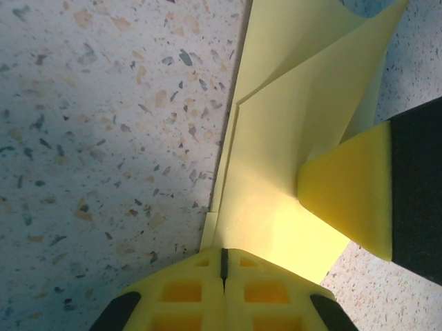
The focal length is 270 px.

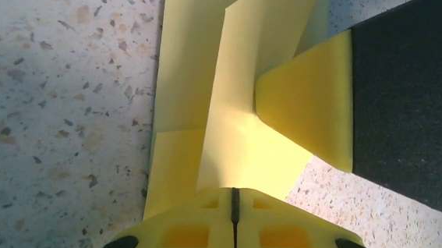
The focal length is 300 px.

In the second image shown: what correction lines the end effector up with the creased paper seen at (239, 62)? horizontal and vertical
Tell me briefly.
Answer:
0.0 inches right and 1.3 inches up, then it's aligned.
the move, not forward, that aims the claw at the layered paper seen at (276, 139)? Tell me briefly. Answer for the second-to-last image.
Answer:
0.8 inches right and 1.4 inches up, then it's aligned.
